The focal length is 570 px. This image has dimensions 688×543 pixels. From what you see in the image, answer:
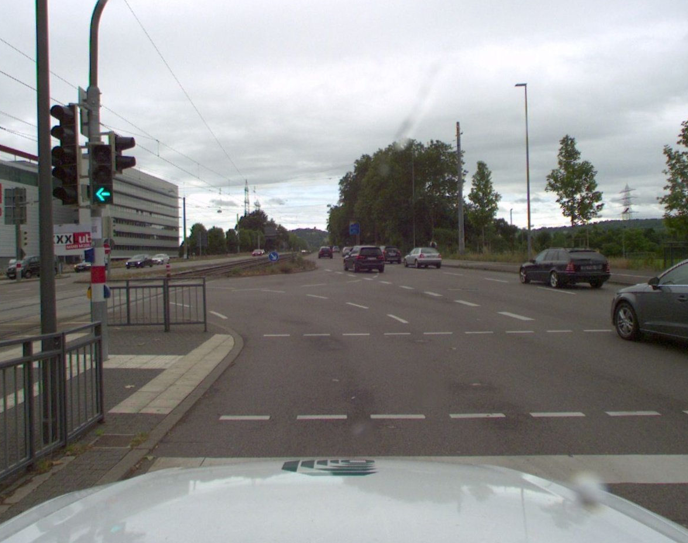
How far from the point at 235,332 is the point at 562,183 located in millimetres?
30452

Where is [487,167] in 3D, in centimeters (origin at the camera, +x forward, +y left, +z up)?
(4766, -1190, 862)

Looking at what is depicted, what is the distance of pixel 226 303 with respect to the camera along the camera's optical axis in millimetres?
16344

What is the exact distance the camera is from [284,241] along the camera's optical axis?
33144 millimetres

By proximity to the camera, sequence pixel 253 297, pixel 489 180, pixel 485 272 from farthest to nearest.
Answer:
pixel 489 180, pixel 485 272, pixel 253 297

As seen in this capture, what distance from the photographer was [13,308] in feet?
53.1

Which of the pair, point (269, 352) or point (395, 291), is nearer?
point (269, 352)

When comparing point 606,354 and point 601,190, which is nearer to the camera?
point 606,354

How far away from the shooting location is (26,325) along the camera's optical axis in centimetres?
1199

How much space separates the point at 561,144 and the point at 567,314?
1019 inches

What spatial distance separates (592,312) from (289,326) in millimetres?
6976

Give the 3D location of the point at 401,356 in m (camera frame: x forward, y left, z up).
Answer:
(8.23, -0.80, -1.19)

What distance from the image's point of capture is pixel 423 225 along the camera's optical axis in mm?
62568

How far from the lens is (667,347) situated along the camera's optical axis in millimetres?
8732

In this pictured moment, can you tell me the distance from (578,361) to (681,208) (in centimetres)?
2228

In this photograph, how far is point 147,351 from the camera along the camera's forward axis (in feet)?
28.2

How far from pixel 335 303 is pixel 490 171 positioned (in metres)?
35.5

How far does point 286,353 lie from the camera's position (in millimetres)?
8573

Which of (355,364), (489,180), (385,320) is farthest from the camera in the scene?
(489,180)

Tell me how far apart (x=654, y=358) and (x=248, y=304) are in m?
10.7

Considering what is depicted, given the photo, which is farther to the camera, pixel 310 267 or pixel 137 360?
pixel 310 267

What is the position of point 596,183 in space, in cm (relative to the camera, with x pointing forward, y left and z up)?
(3591, -1568, 548)

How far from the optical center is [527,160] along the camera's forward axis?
38928 mm
